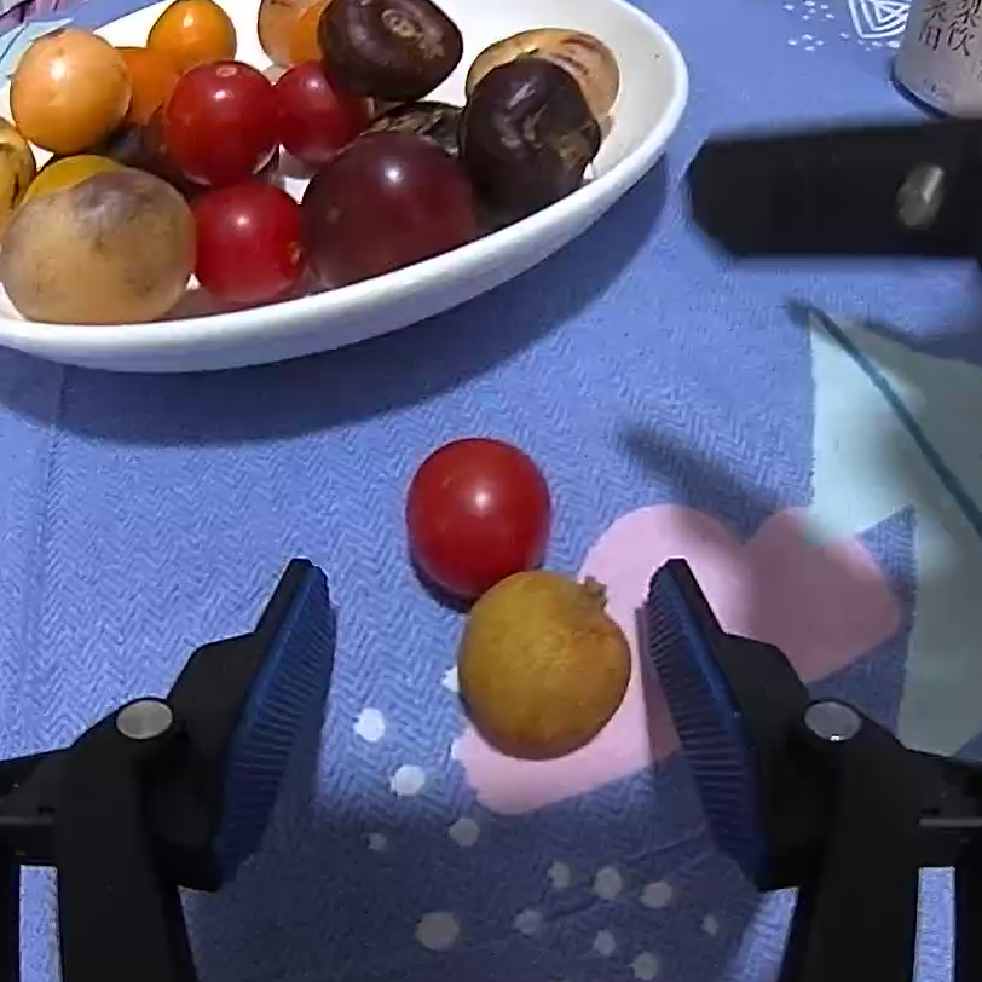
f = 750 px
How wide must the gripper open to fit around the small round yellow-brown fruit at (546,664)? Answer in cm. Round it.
Approximately 3 cm.
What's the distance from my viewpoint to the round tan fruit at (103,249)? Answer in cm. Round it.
Estimated at 13 cm.
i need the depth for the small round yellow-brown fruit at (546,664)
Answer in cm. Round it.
About 10 cm from the camera.
